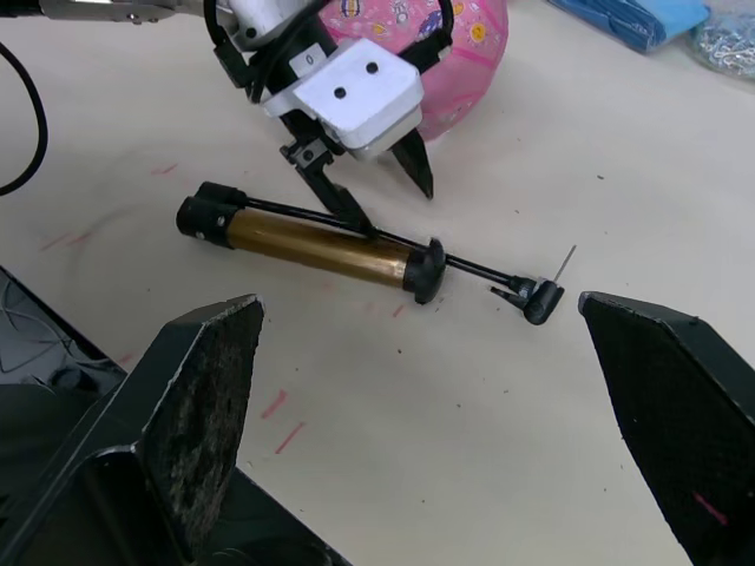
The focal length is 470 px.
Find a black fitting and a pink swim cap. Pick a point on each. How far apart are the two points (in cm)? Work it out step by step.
Black fitting: pixel (426, 264), depth ~ 28.9 cm
Pink swim cap: pixel (460, 79), depth ~ 30.9 cm
Gap across the image ~ 12.7 cm
Depth gap = 30.9 - 28.9 = 2.0 cm
Distance = sqrt(gap across the image**2 + depth gap**2) = sqrt(12.7**2 + 2.0**2) = 12.9 cm
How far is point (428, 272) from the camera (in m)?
0.289
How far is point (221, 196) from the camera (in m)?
0.315
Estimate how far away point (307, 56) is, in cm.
23.6
